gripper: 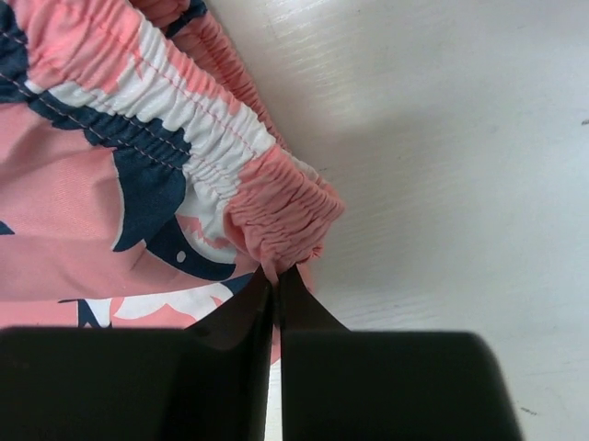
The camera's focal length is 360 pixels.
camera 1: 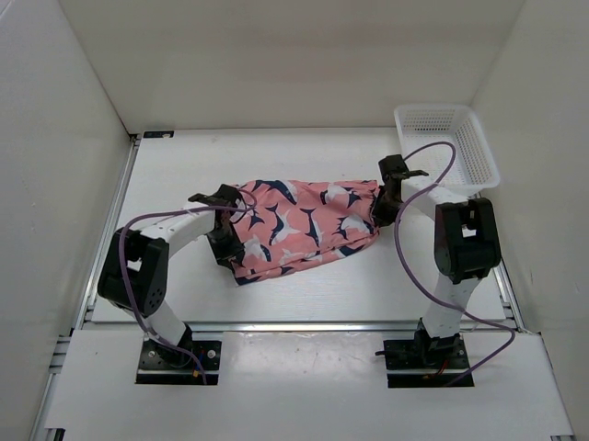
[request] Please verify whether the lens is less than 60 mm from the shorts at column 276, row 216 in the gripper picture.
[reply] no
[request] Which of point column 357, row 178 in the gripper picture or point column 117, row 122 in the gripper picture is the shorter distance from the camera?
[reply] point column 117, row 122 in the gripper picture
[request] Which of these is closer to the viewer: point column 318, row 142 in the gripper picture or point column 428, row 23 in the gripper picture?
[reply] point column 428, row 23 in the gripper picture
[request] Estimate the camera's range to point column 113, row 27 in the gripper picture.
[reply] 94 mm
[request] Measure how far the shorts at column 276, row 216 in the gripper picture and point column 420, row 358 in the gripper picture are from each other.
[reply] 95 mm
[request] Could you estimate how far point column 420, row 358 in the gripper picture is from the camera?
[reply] 31 mm
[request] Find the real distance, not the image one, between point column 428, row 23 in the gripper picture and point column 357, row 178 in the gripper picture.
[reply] 57 mm
